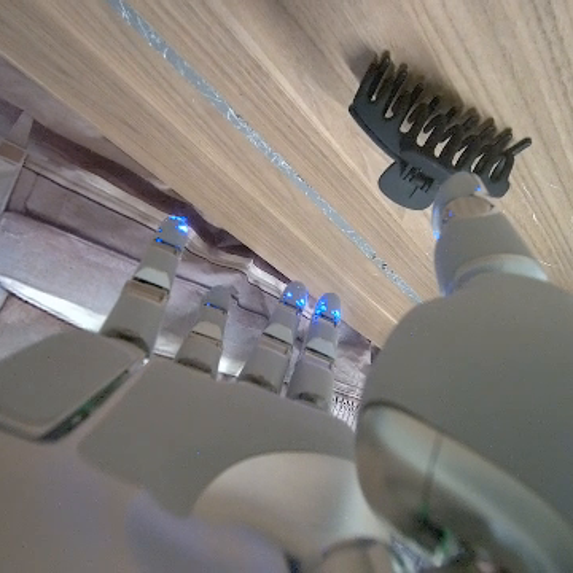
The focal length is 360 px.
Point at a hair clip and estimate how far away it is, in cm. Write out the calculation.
Position in the image: (433, 142)
Edge pixels: (351, 103), (504, 195)
Apparent span = sqrt((504 - 351)**2 + (195 - 103)**2) = 179 px
Physical span ~ 10.8 cm
Distance = focal length * physical span / apparent span = 360 * 10.8 / 179 = 21.7 cm
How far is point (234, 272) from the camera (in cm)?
63.8
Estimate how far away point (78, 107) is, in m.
0.447
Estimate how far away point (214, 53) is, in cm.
27.1
